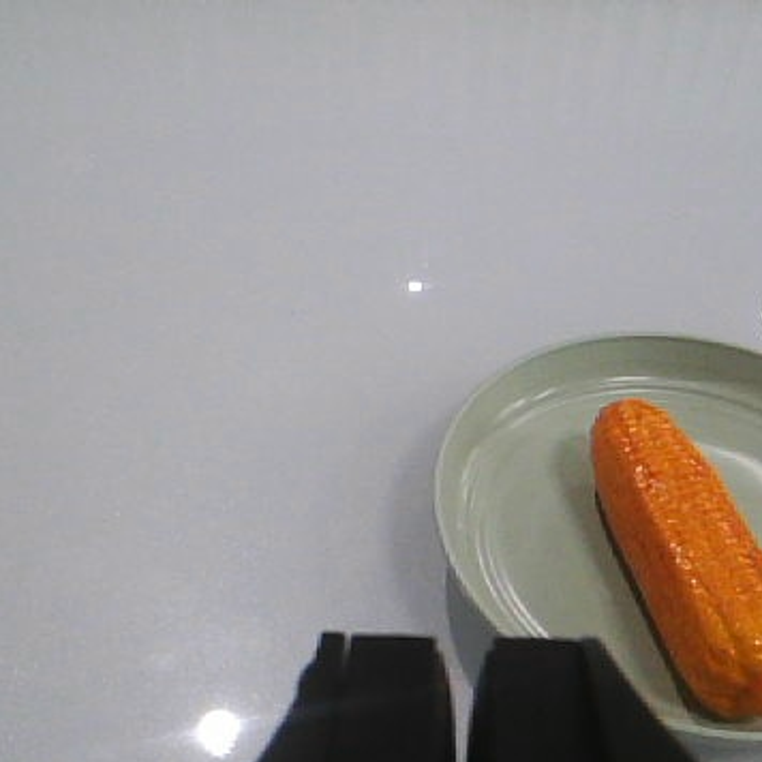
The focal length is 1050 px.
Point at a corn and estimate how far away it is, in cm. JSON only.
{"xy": [730, 626], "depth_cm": 33.6}
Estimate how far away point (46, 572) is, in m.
0.385
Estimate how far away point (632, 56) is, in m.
0.719
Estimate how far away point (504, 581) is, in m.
0.381
